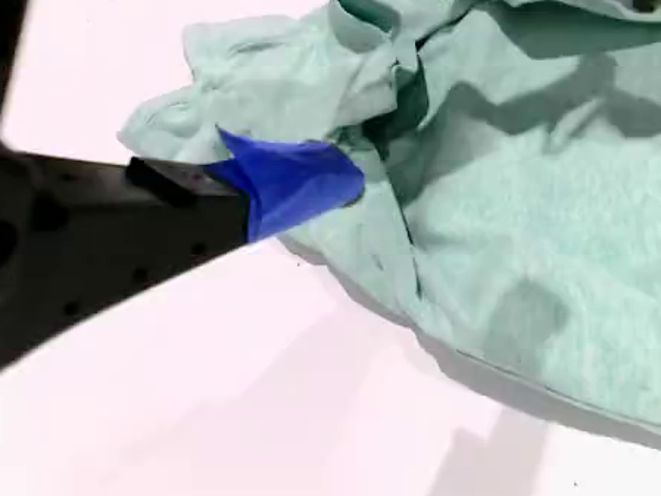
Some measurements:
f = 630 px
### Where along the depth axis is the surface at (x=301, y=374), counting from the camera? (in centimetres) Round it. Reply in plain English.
In camera coordinates, the surface at (x=301, y=374) has a depth of 20 cm.

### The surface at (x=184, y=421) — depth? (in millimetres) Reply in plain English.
From the viewpoint of this photo, the surface at (x=184, y=421) is 223 mm away.

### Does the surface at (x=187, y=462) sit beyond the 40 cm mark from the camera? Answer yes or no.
no

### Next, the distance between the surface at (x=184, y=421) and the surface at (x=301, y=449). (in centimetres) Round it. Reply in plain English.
Measured point to point, the surface at (x=184, y=421) and the surface at (x=301, y=449) are 5 cm apart.

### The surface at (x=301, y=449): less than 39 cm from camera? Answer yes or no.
yes

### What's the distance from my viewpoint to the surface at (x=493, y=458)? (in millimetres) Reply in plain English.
Along the camera's viewing axis, the surface at (x=493, y=458) is 155 mm out.

